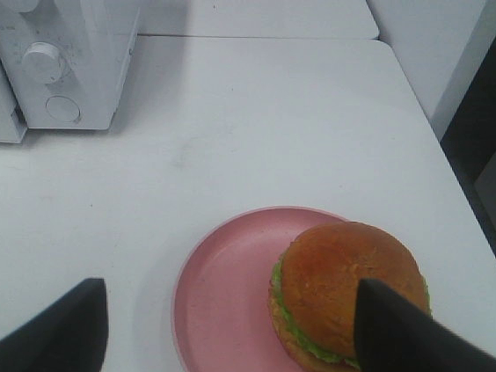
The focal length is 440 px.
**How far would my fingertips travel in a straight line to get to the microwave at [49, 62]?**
15.5 in.

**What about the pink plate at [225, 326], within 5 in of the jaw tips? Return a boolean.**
False

